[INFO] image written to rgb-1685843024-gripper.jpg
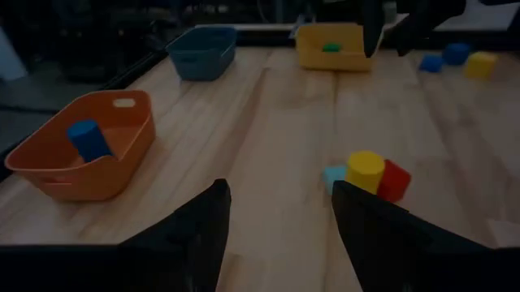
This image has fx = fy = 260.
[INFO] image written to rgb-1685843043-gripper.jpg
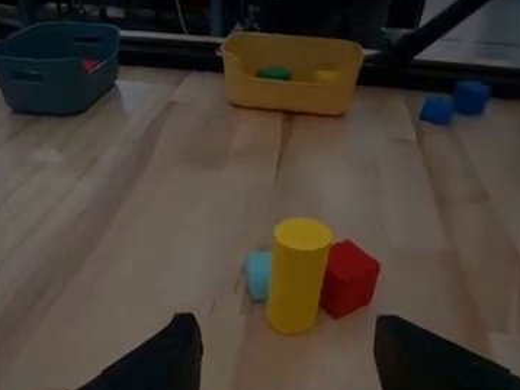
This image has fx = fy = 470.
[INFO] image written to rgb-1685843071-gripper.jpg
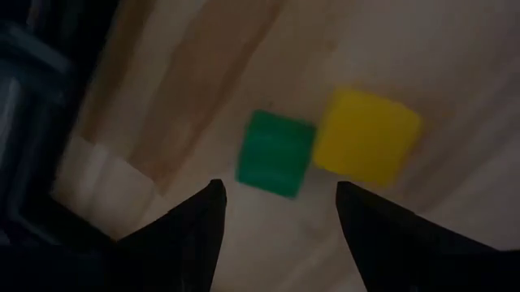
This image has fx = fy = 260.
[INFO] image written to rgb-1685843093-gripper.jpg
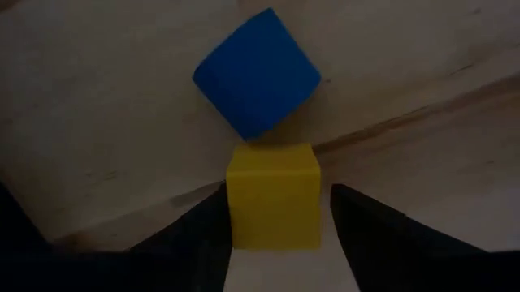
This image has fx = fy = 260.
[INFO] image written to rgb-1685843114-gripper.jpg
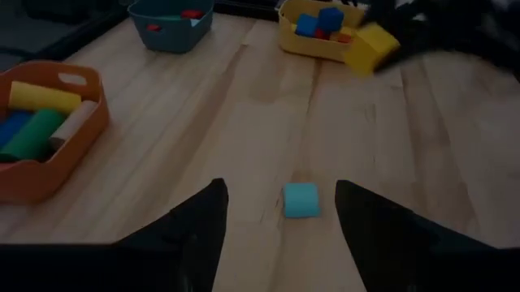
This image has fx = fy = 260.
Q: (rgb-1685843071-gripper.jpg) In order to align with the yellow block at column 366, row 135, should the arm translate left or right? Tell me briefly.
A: Right for the yellow block at column 366, row 135.
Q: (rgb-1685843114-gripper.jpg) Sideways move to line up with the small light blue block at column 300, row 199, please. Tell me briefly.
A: Close to 2.5 centimeters right.
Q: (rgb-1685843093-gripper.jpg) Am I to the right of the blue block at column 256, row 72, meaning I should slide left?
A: Yep.
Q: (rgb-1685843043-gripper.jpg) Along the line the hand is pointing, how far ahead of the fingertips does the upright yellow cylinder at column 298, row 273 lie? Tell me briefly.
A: Looks like 12.2 centimeters.
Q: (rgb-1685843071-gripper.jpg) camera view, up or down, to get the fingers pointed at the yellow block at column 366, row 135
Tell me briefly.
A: Up.
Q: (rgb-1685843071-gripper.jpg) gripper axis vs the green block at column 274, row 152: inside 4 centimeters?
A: Yep.
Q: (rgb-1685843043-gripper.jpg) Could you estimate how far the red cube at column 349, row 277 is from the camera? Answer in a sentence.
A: The depth is 25.5 centimeters.
